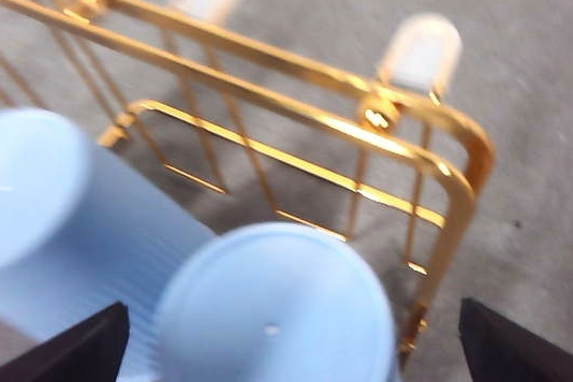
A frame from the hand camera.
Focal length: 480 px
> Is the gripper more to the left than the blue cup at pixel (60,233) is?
no
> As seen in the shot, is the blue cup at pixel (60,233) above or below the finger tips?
above
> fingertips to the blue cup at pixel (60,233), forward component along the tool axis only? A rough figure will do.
0.02 metres
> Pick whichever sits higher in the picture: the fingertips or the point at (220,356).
the fingertips
